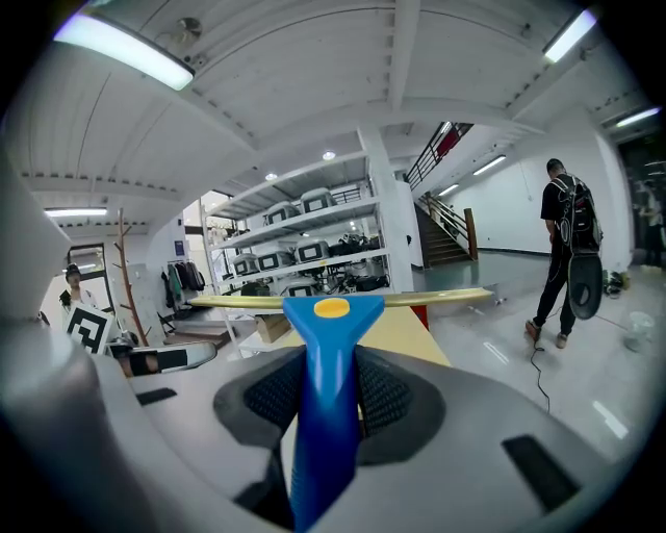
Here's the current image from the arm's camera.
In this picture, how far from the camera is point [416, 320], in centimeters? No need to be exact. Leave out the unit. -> 59
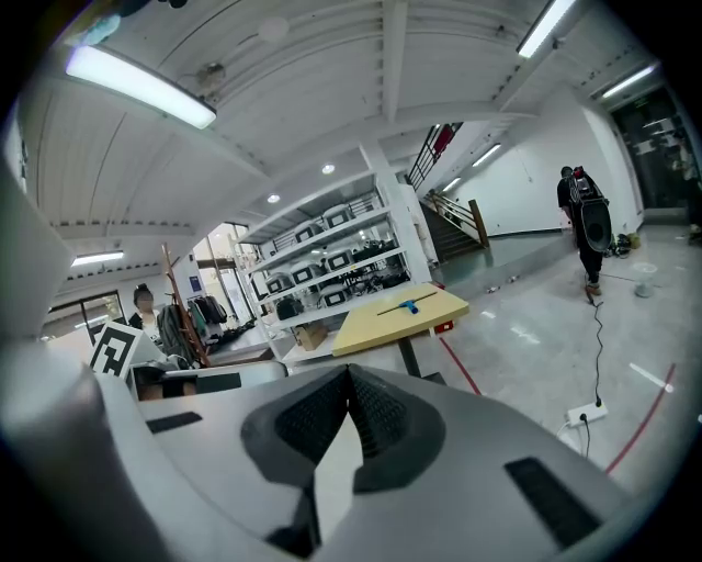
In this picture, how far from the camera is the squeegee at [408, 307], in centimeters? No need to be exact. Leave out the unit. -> 80
